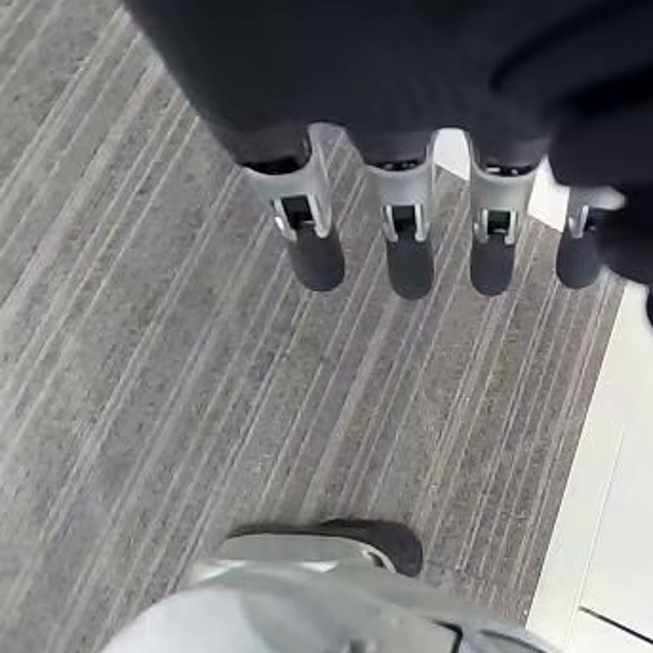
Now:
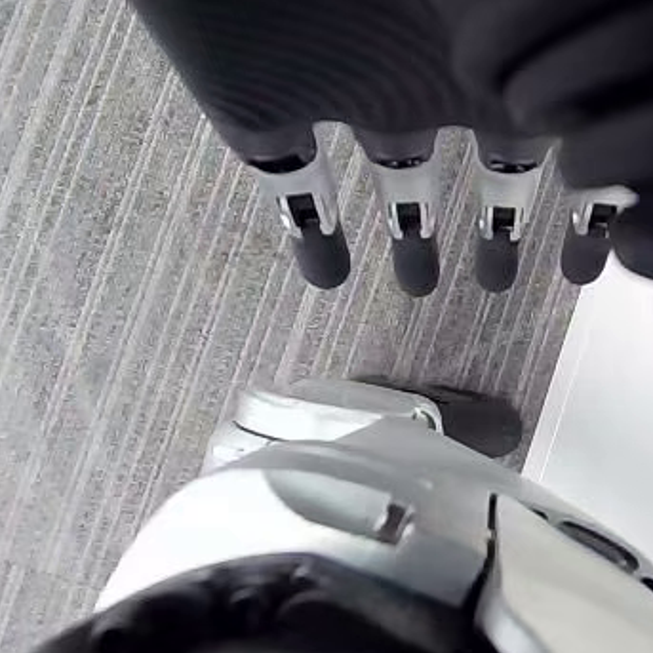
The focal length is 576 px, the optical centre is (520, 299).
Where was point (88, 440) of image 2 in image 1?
[96, 551]
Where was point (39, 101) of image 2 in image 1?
[82, 183]
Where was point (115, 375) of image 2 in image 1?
[136, 478]
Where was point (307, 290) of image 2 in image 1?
[350, 394]
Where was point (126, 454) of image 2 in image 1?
[140, 566]
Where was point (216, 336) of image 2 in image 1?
[253, 437]
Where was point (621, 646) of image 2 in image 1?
out of view
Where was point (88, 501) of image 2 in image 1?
[88, 623]
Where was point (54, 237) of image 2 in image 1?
[82, 324]
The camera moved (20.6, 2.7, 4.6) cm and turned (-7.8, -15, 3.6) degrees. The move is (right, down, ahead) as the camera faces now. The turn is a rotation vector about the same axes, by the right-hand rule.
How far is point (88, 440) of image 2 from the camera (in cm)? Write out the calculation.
Match in image 1: (96, 551)
Lens distortion: small
With the camera's turn undone = (96, 551) rotated by (7.8, 15, -3.6) degrees = (319, 453)
Shift in x = 319 - 88 = 231 px
Pixels from centre = 319 - 520 = -201 px
Depth = (focal length * move right - pixels from centre * move ahead) / shift = (576 * 20.6 - (-201) * 4.6) / 231 = (11865.6 - (-924.6)) / 231 = 12790.2 / 231 = 55.4 cm
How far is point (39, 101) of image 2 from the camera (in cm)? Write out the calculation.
Match in image 1: (82, 183)
Lens distortion: small
With the camera's turn undone = (82, 183) rotated by (7.8, 15, -3.6) degrees = (268, 142)
Shift in x = 268 - 39 = 229 px
Pixels from centre = 268 - 520 = -252 px
Depth = (focal length * move right - pixels from centre * move ahead) / shift = (576 * 20.6 - (-252) * 4.6) / 229 = (11865.6 - (-1159.2)) / 229 = 13024.8 / 229 = 56.9 cm
